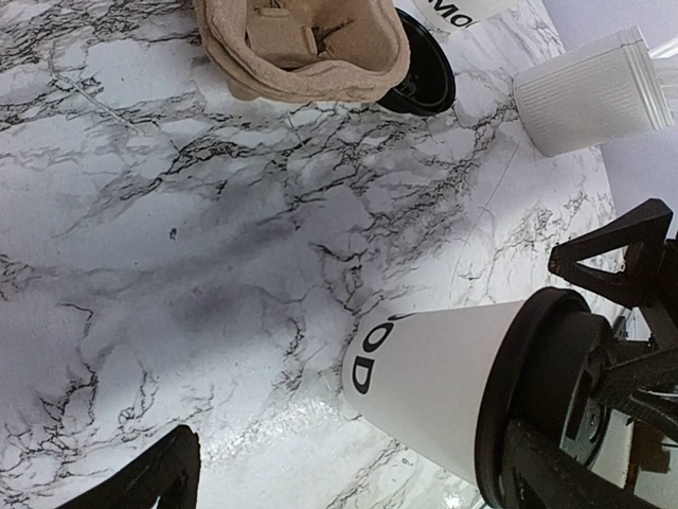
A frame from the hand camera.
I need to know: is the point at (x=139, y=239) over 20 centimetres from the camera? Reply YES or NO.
NO
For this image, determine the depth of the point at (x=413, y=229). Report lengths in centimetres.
22.5 centimetres
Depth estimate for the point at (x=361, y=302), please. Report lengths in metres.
0.199 metres
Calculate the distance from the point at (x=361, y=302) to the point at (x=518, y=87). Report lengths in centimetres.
29.8 centimetres
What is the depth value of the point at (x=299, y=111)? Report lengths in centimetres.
18.7 centimetres
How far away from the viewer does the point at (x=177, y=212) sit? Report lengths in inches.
5.9 inches
